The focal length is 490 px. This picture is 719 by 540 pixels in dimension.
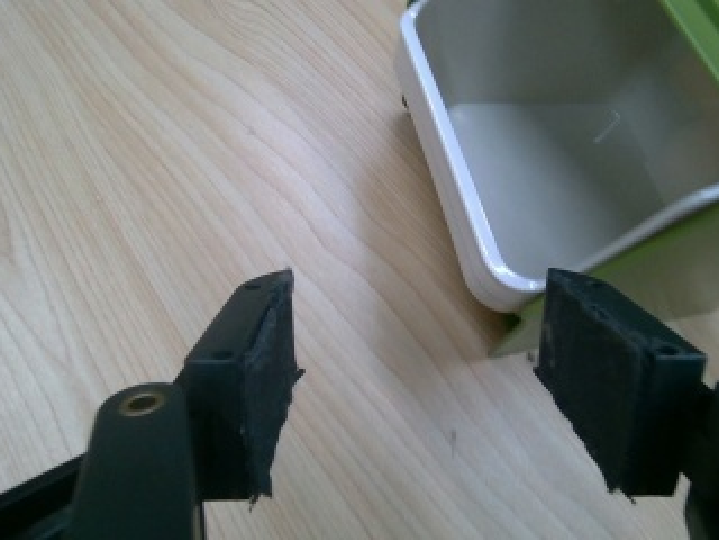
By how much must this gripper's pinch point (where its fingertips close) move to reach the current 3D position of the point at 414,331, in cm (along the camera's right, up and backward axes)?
(1.1, -2.0, -9.7)

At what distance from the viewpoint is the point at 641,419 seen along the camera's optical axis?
0.229 ft

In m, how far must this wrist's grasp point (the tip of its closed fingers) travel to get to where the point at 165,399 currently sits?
0.061

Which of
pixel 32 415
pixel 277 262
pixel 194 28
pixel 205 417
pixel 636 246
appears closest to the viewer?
pixel 205 417

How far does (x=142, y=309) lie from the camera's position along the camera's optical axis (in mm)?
193

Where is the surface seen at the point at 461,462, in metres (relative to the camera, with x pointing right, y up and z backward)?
(0.040, -0.075, -0.190)

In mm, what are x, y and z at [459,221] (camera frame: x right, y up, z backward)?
(35, 17, -170)

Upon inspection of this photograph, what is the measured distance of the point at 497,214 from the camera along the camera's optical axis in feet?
0.769

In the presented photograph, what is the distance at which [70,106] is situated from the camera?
0.227 meters

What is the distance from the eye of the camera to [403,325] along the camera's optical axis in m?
0.209

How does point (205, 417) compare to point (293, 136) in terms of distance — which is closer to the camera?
point (205, 417)

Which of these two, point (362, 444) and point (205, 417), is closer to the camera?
point (205, 417)

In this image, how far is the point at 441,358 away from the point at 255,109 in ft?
0.496

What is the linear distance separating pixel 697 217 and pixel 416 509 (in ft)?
0.444

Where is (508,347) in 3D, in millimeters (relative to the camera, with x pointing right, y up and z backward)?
(63, -32, -203)

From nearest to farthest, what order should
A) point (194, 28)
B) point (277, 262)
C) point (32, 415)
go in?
1. point (32, 415)
2. point (277, 262)
3. point (194, 28)

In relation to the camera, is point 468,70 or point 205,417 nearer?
point 205,417

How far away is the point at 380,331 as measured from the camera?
20.6cm

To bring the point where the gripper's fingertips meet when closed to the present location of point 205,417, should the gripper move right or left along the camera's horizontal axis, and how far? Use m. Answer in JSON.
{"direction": "left", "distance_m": 0.035}

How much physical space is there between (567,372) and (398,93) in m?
0.214

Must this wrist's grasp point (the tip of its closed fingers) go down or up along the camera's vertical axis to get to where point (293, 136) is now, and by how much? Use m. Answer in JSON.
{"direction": "up", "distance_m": 0.072}

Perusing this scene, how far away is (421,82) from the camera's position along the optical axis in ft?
0.616

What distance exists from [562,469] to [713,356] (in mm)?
107

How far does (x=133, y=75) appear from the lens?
241mm

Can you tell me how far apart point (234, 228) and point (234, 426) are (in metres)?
0.154

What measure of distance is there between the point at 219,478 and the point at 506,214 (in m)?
0.196

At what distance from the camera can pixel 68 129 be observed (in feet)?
0.726
